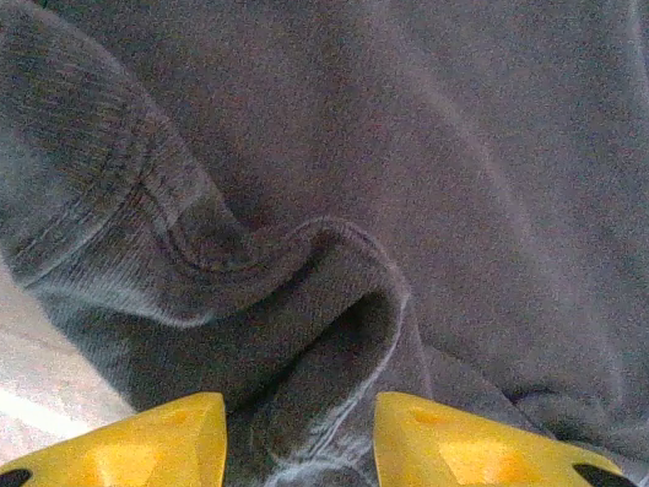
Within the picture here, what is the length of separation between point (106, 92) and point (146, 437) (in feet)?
0.197

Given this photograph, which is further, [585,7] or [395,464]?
[585,7]

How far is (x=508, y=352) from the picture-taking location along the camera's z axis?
0.178m

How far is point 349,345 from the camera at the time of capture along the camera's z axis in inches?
4.53

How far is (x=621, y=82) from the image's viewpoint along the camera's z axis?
7.19 inches

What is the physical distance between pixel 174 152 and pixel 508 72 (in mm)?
121

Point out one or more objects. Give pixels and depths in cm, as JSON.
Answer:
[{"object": "dark cloth", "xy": [315, 345], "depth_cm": 11.6}]

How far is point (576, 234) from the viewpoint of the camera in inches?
7.50

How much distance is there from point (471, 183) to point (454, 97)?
1.10 inches

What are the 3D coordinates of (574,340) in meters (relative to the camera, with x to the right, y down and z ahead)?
(0.098, 0.038, 0.194)

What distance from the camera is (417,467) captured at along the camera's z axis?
6.4 centimetres

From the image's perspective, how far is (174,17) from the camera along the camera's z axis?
11.0cm

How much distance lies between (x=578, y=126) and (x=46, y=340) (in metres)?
0.187

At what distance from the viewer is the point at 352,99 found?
0.135 meters

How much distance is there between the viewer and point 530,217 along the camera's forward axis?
0.581ft

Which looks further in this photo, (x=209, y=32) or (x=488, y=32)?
(x=488, y=32)

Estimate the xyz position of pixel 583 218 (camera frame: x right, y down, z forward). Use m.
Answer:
(0.100, -0.010, 0.191)

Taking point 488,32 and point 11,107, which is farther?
point 488,32
